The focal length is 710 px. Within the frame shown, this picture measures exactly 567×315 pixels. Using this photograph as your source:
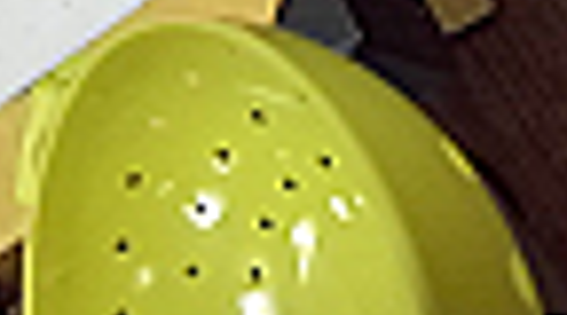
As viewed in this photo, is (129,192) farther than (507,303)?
Yes

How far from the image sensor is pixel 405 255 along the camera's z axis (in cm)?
14.0

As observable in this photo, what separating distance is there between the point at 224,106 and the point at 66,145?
49 millimetres

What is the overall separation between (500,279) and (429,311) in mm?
27

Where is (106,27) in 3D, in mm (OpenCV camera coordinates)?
(-80, -60, 330)

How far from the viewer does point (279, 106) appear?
21.3cm

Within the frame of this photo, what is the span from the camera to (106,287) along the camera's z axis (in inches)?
9.32

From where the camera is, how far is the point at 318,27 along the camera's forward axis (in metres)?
0.255

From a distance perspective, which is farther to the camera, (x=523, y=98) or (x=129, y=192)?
(x=523, y=98)

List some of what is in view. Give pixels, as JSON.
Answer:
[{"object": "yellow-green bowl", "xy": [263, 279]}]

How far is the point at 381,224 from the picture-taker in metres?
0.143

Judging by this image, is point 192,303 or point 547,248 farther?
point 547,248

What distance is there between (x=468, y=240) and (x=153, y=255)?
12.0cm

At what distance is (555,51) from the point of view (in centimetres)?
93.4

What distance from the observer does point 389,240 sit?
0.141 meters

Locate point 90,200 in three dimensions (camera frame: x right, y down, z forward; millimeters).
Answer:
(-61, 13, 237)

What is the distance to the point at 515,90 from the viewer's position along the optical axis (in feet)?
3.181

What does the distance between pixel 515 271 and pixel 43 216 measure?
144 millimetres
